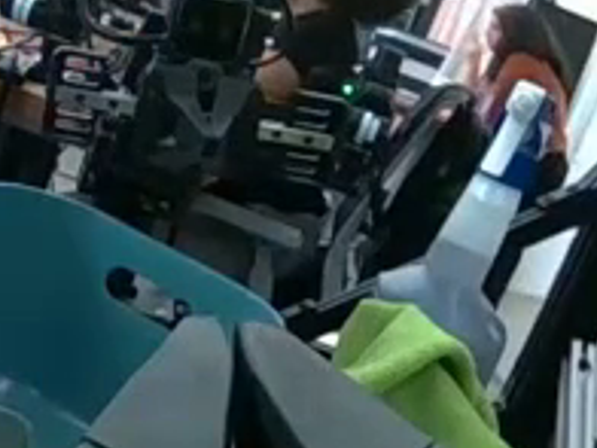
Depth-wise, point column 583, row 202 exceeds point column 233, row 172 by 17 centimeters.
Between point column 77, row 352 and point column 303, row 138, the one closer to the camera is point column 77, row 352.
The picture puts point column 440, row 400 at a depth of 53 centimeters.
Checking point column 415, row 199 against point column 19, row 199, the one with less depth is point column 19, row 199.
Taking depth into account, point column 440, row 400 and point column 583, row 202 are 32 centimeters apart.
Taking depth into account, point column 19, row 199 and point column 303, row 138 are 19 centimeters apart.
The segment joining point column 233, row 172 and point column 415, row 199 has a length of 170 centimeters.
